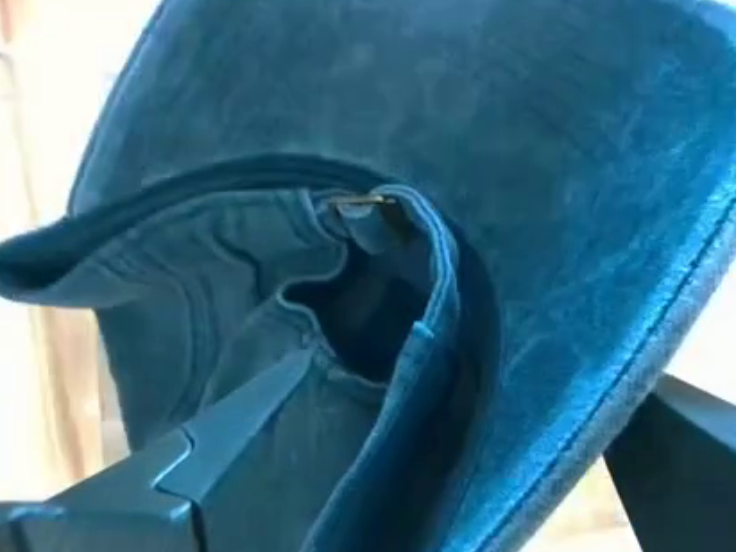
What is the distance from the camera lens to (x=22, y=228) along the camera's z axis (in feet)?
0.820

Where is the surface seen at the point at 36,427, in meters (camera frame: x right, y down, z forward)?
(-0.127, 0.058, 0.231)

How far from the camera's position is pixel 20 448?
230mm

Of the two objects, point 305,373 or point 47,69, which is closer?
point 305,373

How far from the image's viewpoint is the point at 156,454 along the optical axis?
0.069 metres

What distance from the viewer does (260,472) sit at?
76 mm

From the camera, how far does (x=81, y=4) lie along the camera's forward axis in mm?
274

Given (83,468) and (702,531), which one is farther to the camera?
(83,468)

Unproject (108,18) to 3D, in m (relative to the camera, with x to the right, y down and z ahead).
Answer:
(-0.116, -0.116, 0.272)

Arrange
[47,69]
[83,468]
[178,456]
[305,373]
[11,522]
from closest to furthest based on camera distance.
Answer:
1. [11,522]
2. [178,456]
3. [305,373]
4. [83,468]
5. [47,69]

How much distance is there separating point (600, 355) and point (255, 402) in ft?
0.156

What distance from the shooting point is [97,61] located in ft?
0.876

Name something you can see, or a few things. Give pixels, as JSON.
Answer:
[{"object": "dark blue hat", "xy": [432, 124]}]

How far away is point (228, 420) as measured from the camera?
3.07 inches

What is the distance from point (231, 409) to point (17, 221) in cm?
21.5

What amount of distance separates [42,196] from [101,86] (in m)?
0.054

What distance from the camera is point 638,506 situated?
85 millimetres

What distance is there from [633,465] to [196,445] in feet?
0.210
